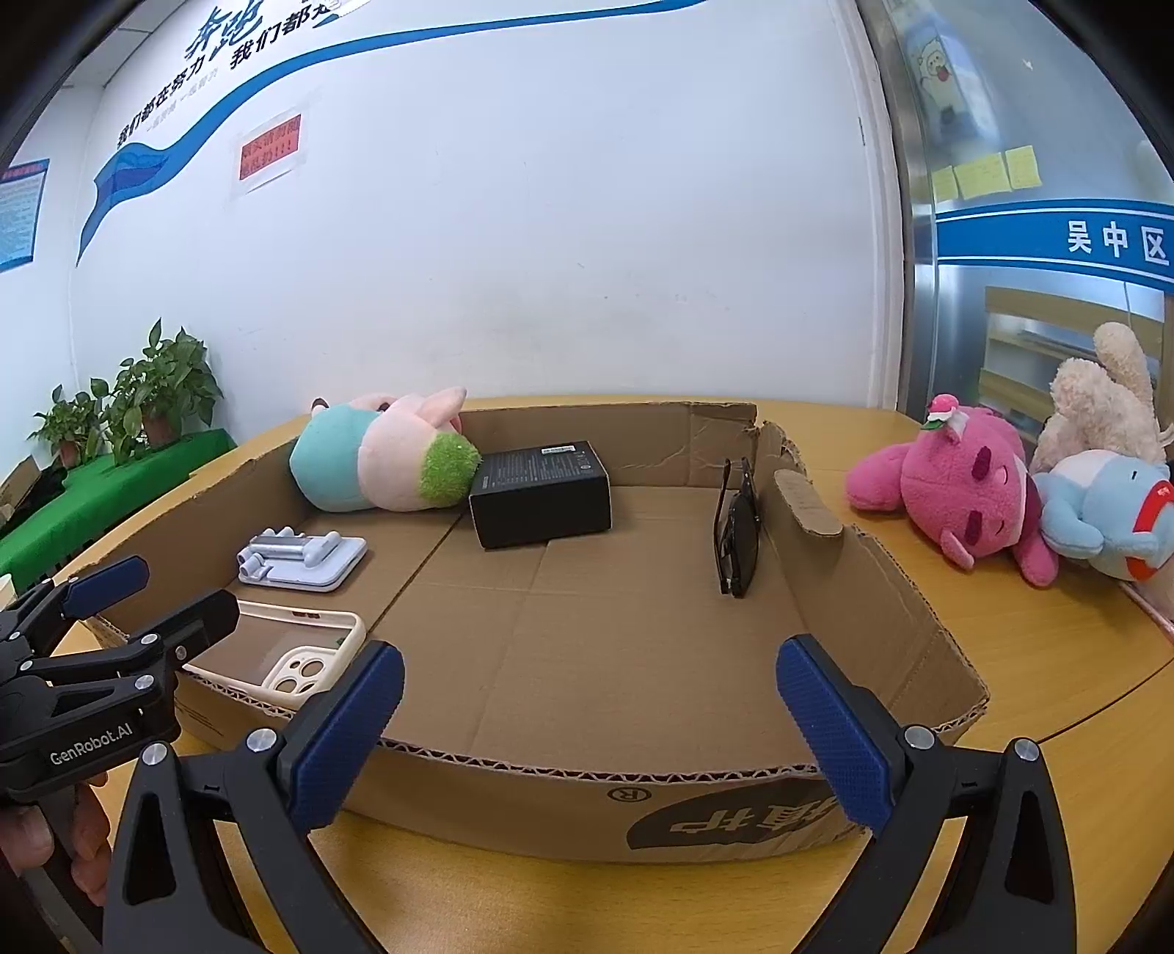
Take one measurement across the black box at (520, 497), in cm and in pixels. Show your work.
Real size ≈ 10.0 cm
Edges: (470, 504), (610, 485)
Apparent size = √((610 - 470)² + (504 - 485)²) = 141 px
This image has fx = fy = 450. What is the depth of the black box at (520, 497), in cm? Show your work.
Depth = focal length · real size / apparent size = 450 · 10.0 / 141 = 31.9 cm
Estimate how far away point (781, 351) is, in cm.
77.9
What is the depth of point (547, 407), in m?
0.411
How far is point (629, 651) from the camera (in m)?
0.227
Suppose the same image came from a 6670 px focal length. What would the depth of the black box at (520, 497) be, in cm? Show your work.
Depth = focal length · real size / apparent size = 6670 · 10.0 / 141 = 473.0 cm
